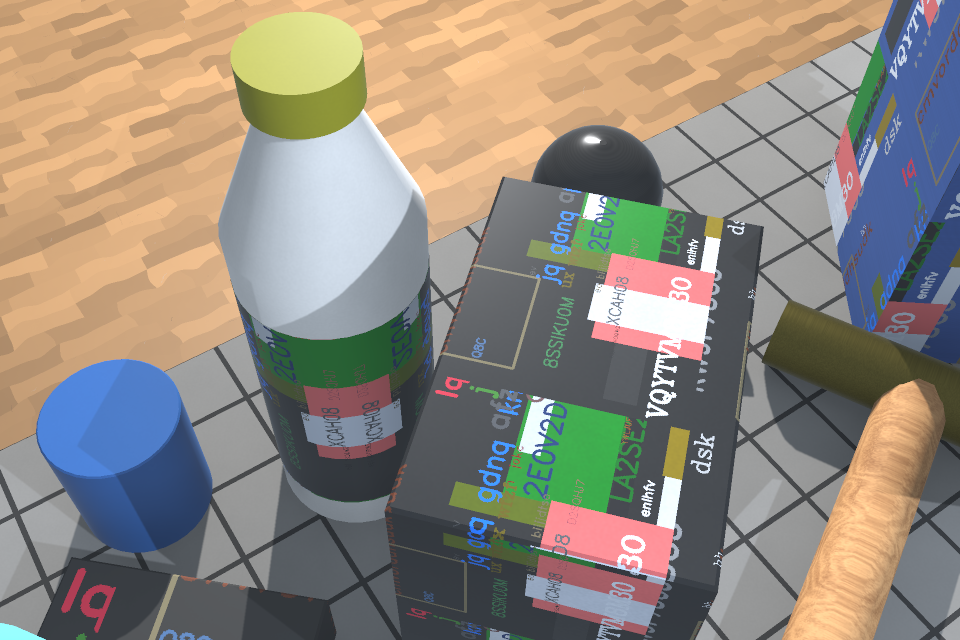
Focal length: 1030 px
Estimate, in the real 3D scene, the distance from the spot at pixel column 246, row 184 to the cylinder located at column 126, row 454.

approximately 10.9 cm

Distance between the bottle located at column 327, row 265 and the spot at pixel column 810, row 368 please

approximately 20.6 cm

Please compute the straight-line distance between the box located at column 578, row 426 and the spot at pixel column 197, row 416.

approximately 22.3 cm

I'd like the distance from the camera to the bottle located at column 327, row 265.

approximately 25.6 cm

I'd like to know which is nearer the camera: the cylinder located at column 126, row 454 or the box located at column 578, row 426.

the box

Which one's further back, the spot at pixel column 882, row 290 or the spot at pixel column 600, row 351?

the spot at pixel column 882, row 290

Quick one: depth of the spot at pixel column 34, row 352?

approximately 115.3 cm

